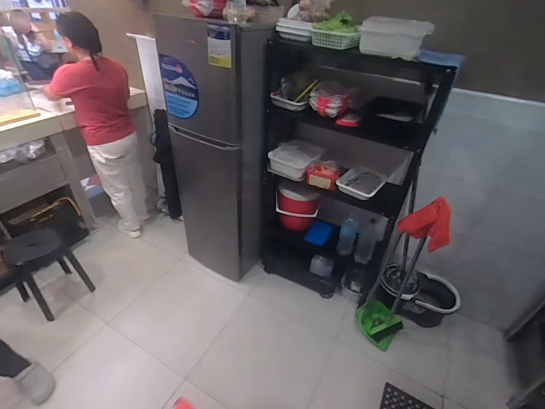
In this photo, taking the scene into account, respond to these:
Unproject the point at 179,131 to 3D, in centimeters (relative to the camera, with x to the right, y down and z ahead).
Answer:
(-50.4, -39.4, 157.6)

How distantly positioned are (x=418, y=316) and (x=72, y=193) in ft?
7.991

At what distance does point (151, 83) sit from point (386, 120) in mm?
1813

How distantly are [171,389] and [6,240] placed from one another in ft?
4.383

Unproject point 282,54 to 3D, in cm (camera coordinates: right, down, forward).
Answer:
(5.0, -70.5, 136.9)

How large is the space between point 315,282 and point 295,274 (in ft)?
0.464

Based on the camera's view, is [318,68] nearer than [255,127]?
No

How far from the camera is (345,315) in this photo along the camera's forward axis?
1710 mm

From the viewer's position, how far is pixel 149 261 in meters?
2.071

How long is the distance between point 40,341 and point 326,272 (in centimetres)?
165.9

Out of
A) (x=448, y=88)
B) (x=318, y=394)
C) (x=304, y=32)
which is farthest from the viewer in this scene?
(x=318, y=394)

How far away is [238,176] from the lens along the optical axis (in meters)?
1.559

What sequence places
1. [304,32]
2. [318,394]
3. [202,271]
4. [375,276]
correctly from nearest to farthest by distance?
[304,32], [318,394], [375,276], [202,271]

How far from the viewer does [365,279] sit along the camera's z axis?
1831mm

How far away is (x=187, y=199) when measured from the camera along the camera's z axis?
1827 millimetres

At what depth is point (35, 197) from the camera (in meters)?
1.854

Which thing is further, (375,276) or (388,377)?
(375,276)

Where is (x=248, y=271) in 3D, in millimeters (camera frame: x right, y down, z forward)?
(-165, 463, 2008)

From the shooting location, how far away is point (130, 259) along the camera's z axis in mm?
2089

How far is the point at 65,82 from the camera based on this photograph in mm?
1644

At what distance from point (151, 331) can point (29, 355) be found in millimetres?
570

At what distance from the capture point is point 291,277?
79.90 inches

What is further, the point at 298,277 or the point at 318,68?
the point at 298,277
